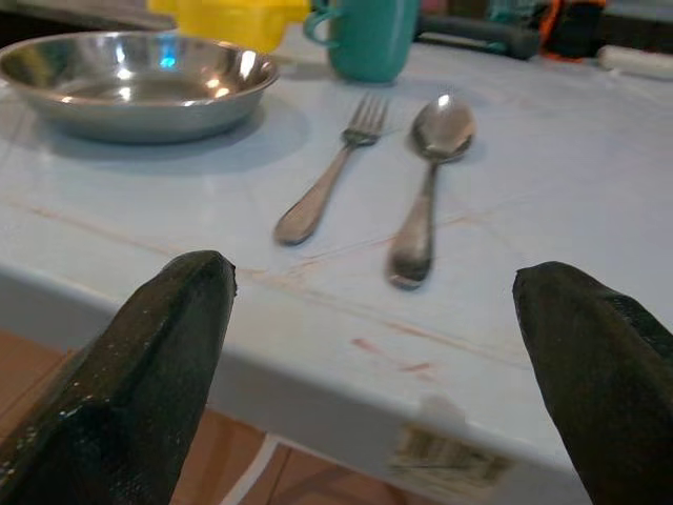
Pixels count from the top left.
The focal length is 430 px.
- Which has more distance from the camera: the spot at (543,374) or the spot at (339,180)?
= spot at (339,180)
- So how far away from us is the spot at (357,216) in this picture, in cm? A rough figure will do. Just the number.
= 20
- How far is it from the spot at (357,216) over to the spot at (294,275), in cm? A rough figure will do. Just the number.
= 5
- distance from camera to the spot at (388,254), in cm? A rough figure will do. Just the number.
= 18
- How far would I have to move to get from the spot at (543,374) to the spot at (339,180) in a straight line, in cm? A rough figure will do. Just the number.
= 16
- Is the spot at (294,275) set back farther from the camera than the spot at (389,85)?
= No
- From where this photo was taken, how far away is the spot at (407,266), in cm? A rough figure will do. Just the number.
= 18
